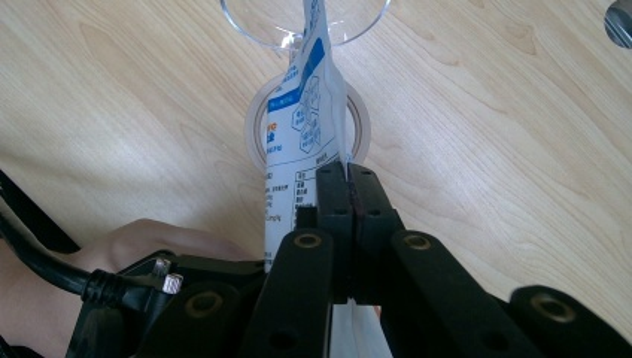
How far is the spot at pixel (450, 269) from me, looking through this camera? A rough figure will do.
About 7 cm

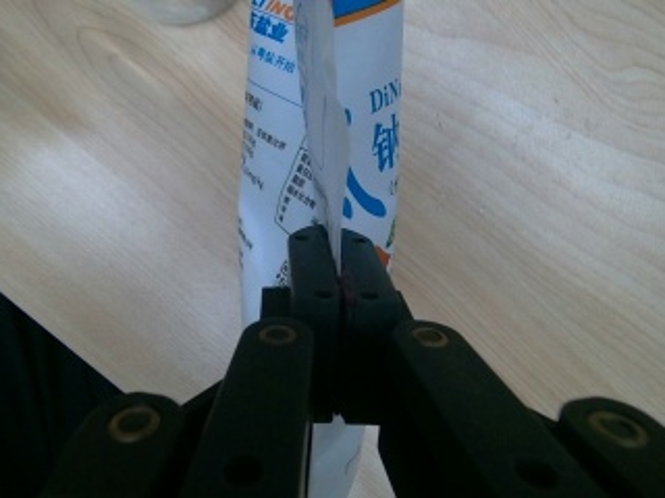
How far is the spot at pixel (553, 115) from me, looking through this camera? A rough figure will do.
About 23 cm

